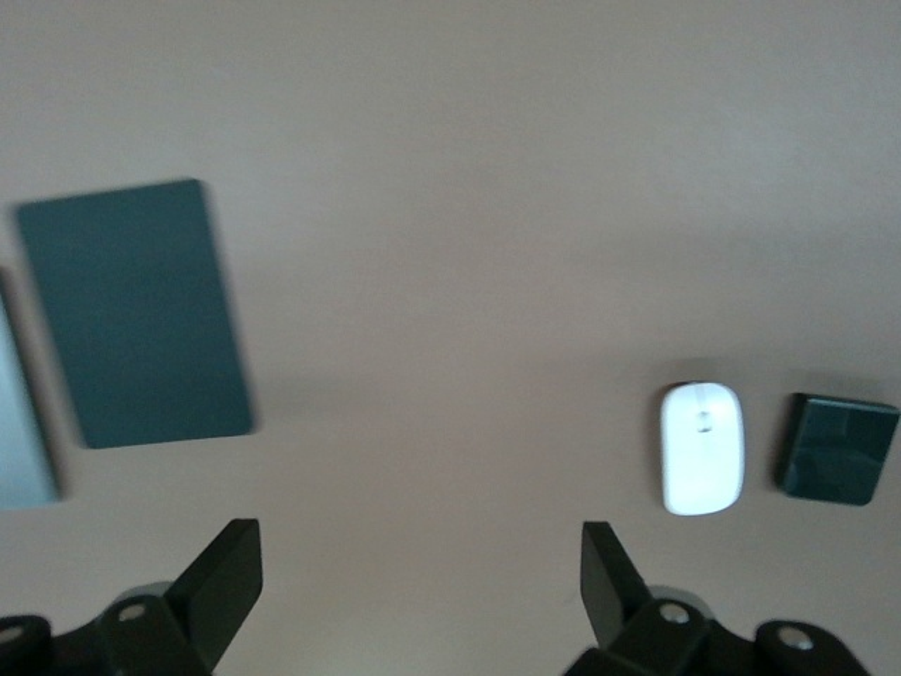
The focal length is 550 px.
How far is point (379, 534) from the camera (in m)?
0.472
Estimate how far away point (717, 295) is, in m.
0.411
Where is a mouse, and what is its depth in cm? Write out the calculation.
Position in the image: (701, 433)
Endpoints: (661, 449), (743, 447)
Apparent size = sqrt((743 - 661)**2 + (449 - 447)**2) = 82 px
Real size ~ 6.1 cm
Distance from the camera = focal length * real size / apparent size = 550 * 6.1 / 82 = 40.9 cm
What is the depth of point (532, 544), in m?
0.468
